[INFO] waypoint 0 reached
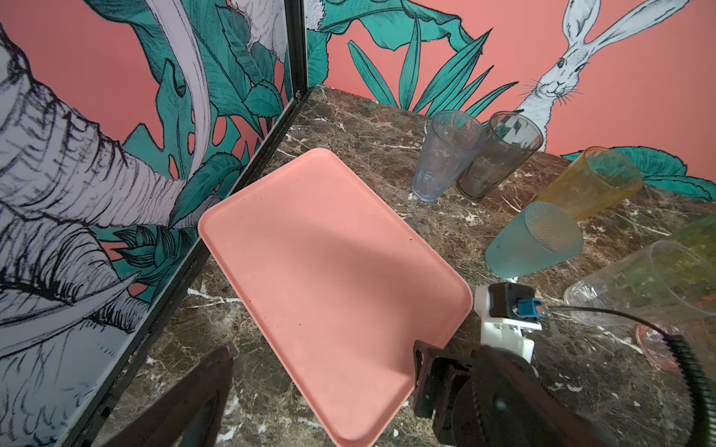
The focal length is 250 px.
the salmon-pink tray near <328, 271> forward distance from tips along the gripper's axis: 0.255 metres
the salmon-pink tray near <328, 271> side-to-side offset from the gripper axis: Left by 0.030 metres
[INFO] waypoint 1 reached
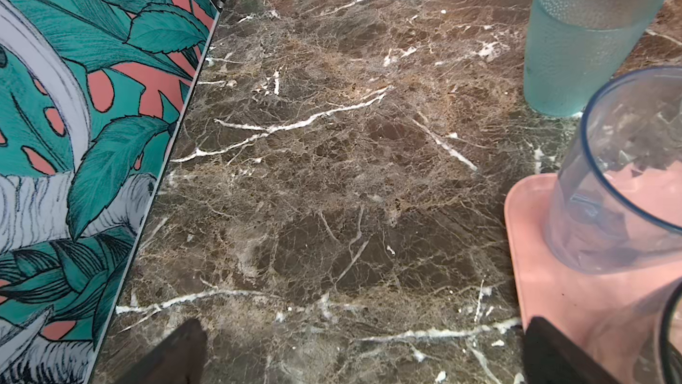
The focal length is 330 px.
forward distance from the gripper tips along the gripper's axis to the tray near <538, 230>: 0.150 metres
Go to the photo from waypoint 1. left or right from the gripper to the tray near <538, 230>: Right
